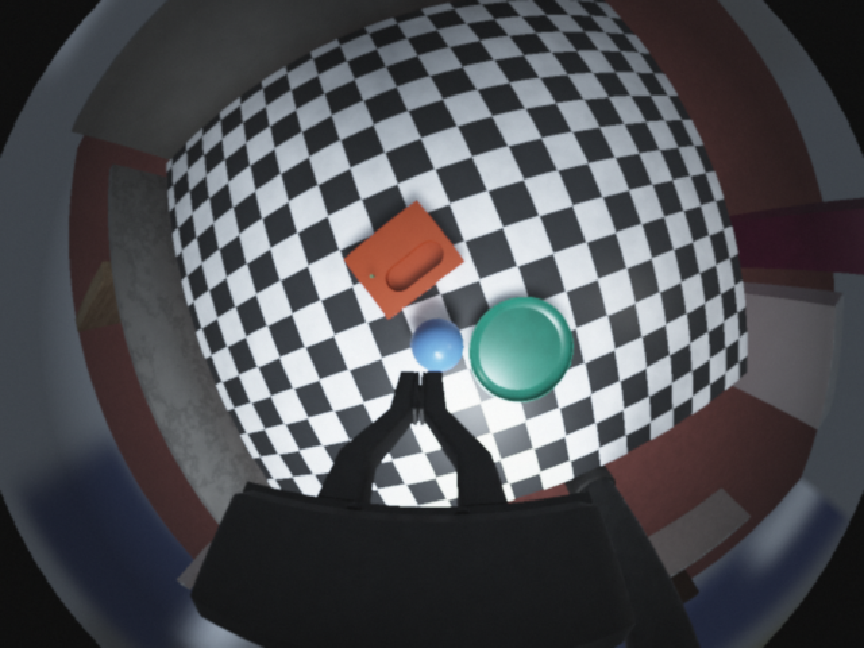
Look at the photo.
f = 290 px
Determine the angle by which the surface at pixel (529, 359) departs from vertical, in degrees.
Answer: 90 degrees
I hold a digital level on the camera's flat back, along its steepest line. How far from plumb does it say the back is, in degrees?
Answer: 80 degrees
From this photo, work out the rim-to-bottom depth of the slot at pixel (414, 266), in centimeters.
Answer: 1.5 centimeters
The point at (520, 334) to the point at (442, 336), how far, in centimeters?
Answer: 12.4 centimeters
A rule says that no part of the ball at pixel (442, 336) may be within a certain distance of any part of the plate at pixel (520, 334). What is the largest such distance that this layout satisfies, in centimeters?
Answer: 1.1 centimeters
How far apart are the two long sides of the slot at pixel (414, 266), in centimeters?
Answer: 3.6 centimeters
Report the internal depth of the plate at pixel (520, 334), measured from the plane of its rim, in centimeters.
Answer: 1.2 centimeters
